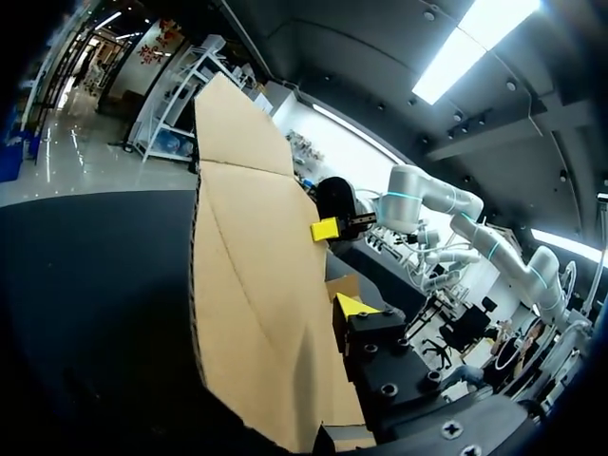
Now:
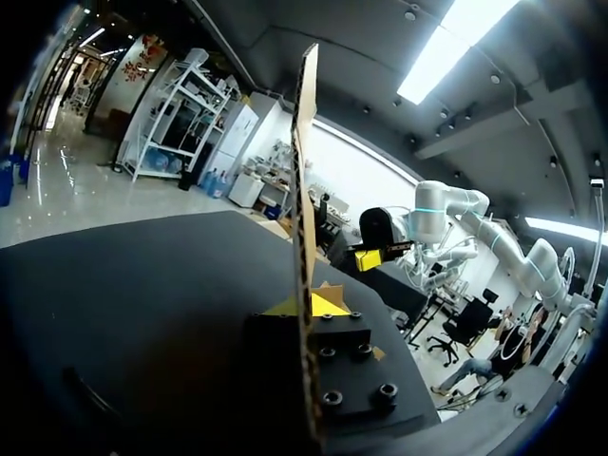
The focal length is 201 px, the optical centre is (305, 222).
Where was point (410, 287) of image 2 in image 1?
[410, 285]
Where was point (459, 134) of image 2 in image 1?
[472, 138]
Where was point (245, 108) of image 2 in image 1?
[260, 97]
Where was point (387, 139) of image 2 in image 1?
[399, 137]
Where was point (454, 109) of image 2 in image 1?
[468, 113]
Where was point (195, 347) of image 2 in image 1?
[182, 307]
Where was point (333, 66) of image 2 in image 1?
[351, 60]
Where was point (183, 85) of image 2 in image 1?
[199, 70]
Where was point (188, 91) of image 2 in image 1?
[203, 76]
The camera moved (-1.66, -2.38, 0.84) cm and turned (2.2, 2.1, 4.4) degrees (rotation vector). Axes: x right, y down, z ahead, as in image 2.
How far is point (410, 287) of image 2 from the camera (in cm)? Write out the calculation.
Same point in image 1: (410, 285)
Lens distortion: too large to triangulate
Depth ≈ 122.5 cm
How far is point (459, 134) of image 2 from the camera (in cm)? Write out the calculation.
Same point in image 1: (472, 138)
Lens distortion: too large to triangulate
Depth ≈ 220.8 cm
